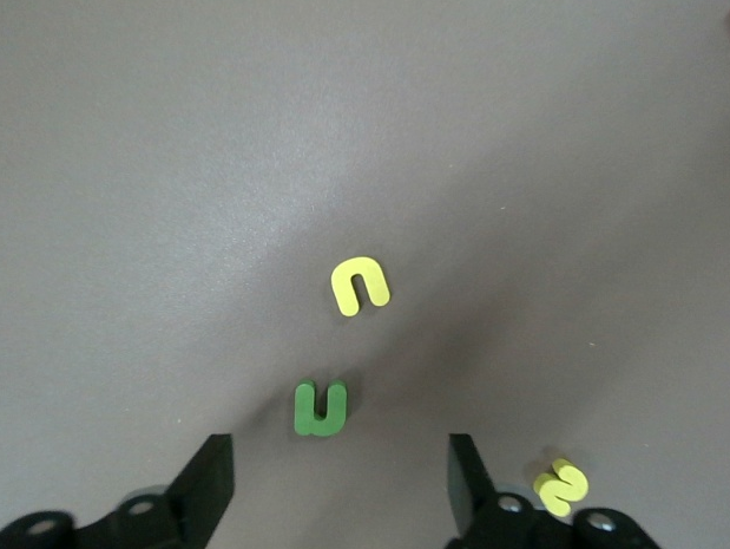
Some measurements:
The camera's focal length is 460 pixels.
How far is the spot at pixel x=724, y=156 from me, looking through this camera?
21.7 cm
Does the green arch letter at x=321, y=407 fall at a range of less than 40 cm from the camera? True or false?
true
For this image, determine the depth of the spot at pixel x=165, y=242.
20.3 cm
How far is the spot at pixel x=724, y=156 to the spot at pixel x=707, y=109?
2.4 cm
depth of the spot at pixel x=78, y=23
19.5 cm
